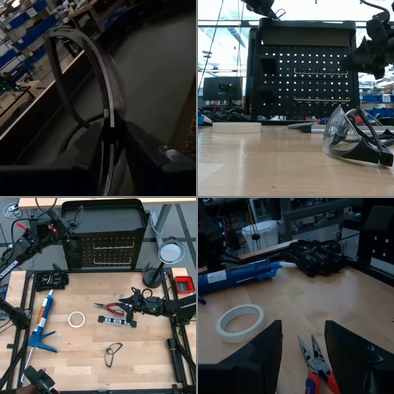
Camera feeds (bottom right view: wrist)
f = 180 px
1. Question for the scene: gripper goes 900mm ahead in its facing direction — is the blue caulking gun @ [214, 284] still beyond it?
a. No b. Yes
a.
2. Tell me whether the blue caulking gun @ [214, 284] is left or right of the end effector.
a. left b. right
a.
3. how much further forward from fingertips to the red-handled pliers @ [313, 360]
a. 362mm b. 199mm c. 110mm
c.
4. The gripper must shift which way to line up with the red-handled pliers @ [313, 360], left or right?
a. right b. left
a.
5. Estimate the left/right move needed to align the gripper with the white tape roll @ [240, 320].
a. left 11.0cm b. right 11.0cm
a.
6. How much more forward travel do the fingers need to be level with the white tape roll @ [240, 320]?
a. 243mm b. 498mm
a.
